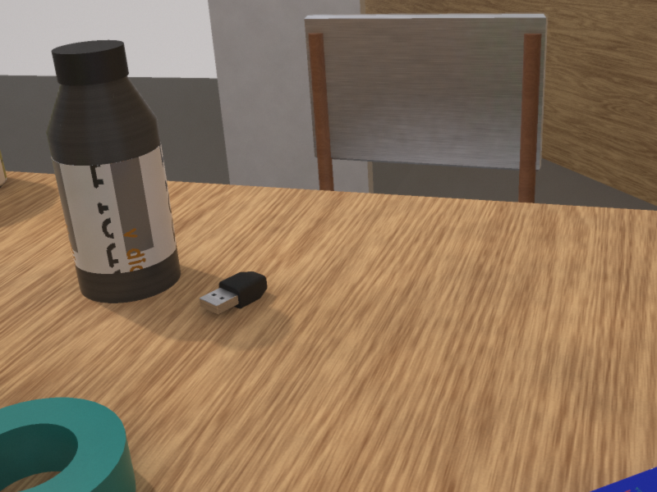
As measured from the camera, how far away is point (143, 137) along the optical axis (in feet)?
1.142

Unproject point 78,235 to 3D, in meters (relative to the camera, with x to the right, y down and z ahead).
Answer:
(-0.110, -0.005, 0.359)

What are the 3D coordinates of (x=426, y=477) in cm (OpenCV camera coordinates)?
(3.0, 7.1, 24.9)

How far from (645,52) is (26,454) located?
8.841 feet

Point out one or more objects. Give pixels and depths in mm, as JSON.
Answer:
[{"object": "bottle", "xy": [111, 176], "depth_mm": 344}]

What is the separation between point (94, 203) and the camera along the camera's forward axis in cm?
34.9

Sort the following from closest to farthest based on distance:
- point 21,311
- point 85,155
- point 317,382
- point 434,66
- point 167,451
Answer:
point 167,451
point 317,382
point 85,155
point 21,311
point 434,66

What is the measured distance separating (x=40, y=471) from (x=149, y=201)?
13.3 cm

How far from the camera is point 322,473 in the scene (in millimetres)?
254

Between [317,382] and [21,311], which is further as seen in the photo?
[21,311]

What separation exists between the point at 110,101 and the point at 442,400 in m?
0.183

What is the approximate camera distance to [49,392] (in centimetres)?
30.6

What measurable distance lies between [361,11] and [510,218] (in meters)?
2.106

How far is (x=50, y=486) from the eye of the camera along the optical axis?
228 millimetres

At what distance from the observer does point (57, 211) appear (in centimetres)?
48.1

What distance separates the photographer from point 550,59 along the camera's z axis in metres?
3.054

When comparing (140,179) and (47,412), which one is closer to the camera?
(47,412)

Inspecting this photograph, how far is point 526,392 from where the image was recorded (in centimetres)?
28.6
